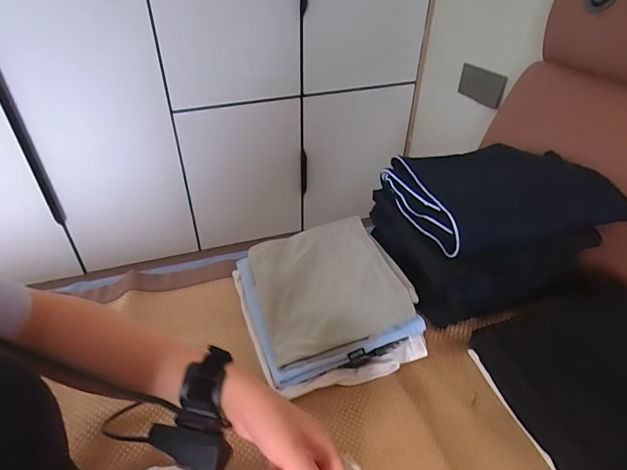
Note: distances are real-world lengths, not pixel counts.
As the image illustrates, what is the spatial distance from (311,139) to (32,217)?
0.926 meters

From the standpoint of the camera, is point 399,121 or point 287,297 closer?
point 287,297

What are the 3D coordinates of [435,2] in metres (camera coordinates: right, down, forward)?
(0.298, -0.572, 0.985)

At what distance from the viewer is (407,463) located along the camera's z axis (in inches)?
18.57

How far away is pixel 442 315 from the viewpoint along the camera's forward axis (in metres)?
0.634

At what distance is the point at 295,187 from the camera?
4.753 feet

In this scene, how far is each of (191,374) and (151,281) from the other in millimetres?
431

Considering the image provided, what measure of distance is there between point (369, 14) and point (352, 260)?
58.5 centimetres

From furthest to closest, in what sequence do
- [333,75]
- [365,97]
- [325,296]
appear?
[365,97] → [333,75] → [325,296]

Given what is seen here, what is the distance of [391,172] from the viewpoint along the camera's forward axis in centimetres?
68.8

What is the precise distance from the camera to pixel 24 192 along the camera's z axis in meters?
1.114

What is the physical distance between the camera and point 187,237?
5.331 feet

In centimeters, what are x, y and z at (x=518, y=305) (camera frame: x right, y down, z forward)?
(31.4, 11.0, 63.0)

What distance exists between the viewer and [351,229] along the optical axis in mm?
665

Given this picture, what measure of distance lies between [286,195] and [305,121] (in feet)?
1.048

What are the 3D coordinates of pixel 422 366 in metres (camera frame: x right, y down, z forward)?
(0.155, 0.190, 0.574)

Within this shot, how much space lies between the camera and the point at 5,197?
3.599 feet

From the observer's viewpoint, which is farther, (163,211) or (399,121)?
(163,211)

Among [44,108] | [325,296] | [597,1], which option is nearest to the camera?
[325,296]

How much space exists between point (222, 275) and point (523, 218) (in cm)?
49.9

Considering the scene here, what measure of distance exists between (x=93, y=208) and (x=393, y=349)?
60.15 inches

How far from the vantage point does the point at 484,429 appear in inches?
19.97

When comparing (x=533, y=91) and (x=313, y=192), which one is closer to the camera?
(x=533, y=91)
